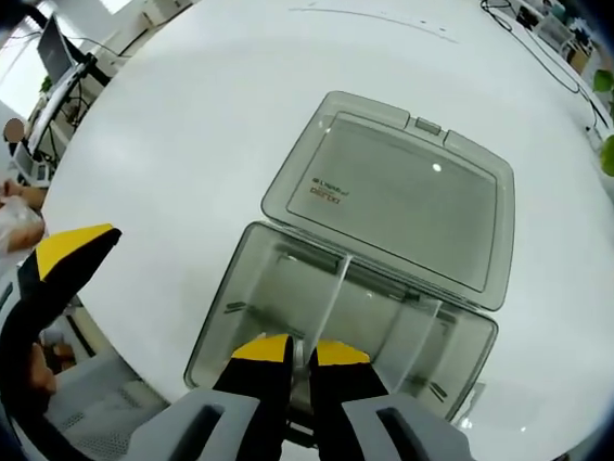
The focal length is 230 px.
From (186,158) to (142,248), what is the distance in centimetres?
10.1

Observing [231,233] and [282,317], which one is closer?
[282,317]

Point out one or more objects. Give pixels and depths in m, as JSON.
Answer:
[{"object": "open plastic box", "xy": [221, 307], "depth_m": 0.121}]

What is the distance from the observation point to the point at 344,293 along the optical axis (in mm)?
151

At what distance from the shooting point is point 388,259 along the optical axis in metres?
0.12

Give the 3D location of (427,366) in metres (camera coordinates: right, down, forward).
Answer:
(0.089, 0.098, 0.129)

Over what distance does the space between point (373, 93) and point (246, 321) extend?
232mm

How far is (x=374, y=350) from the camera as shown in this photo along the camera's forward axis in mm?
138

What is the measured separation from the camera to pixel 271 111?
0.20m

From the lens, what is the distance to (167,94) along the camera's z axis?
24.2cm

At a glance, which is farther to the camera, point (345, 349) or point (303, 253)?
point (303, 253)

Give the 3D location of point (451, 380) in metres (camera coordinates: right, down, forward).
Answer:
(0.093, 0.094, 0.101)

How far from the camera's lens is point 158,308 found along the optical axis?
0.554ft

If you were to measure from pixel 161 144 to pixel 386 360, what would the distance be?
30.7cm

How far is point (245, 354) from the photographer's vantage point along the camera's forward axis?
0.08 m

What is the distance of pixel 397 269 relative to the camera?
11.7cm

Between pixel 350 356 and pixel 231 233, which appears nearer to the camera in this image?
pixel 350 356

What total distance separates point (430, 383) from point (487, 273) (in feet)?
0.29
